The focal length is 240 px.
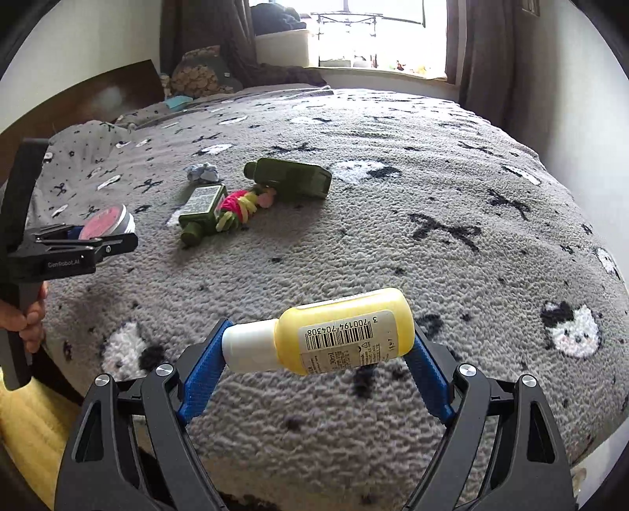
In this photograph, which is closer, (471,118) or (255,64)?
(471,118)

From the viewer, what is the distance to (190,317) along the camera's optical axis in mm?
159

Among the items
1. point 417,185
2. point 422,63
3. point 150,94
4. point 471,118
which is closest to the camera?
point 417,185

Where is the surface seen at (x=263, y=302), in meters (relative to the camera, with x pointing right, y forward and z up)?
(-0.036, 0.168, -0.031)

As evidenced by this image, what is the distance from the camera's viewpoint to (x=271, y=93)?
0.938 metres

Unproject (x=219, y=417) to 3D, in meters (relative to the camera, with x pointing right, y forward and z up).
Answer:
(-0.056, 0.113, -0.094)

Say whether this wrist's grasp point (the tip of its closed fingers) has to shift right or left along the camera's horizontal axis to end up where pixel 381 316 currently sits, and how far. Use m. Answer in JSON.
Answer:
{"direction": "right", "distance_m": 0.025}

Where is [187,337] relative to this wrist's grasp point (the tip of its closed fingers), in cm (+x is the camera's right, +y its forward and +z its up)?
(-8.9, 1.7, -1.8)

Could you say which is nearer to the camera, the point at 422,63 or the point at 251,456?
the point at 251,456

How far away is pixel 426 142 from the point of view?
39.2cm

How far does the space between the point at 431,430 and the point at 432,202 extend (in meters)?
0.232

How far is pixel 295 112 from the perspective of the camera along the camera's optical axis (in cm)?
57.5

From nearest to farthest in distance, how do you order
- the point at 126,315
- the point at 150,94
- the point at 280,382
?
the point at 280,382, the point at 126,315, the point at 150,94

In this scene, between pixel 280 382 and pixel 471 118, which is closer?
pixel 280 382

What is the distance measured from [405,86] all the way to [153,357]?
1.741m

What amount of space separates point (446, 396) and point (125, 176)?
659 mm

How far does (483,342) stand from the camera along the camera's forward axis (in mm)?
128

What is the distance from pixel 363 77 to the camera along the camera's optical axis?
1.232 metres

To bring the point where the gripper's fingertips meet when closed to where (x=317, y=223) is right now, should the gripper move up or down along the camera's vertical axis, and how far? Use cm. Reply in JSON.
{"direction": "up", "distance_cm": 7.1}

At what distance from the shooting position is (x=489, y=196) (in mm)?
266

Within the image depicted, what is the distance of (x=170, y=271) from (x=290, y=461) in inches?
7.34

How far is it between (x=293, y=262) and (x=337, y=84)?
1.611 metres

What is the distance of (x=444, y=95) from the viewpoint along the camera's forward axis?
1147 millimetres

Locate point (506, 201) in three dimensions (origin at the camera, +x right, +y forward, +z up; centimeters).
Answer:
(27.4, 25.8, 8.1)

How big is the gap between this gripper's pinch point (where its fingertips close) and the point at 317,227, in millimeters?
116

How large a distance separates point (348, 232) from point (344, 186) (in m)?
0.090

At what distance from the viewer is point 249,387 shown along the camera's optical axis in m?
0.125
